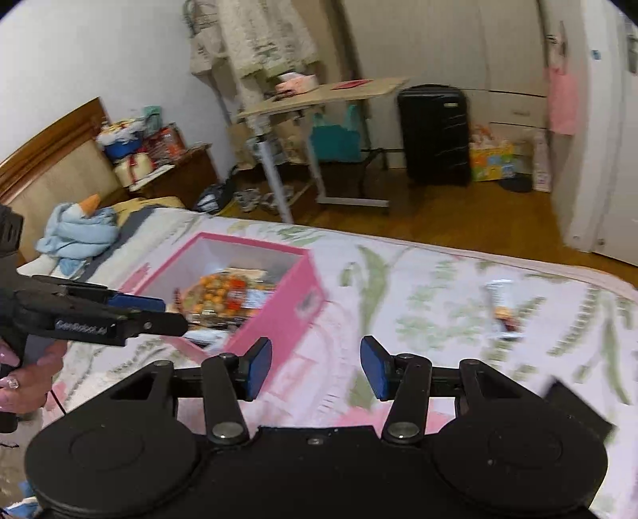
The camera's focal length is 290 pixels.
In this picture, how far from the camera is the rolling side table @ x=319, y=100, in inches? 33.4
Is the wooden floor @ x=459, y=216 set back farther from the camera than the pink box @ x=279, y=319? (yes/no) yes
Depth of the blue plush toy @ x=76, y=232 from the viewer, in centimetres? 85.9
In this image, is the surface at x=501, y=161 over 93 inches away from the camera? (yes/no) no
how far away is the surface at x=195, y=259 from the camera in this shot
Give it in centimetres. 58.5
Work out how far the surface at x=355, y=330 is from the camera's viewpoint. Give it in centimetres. 43.3
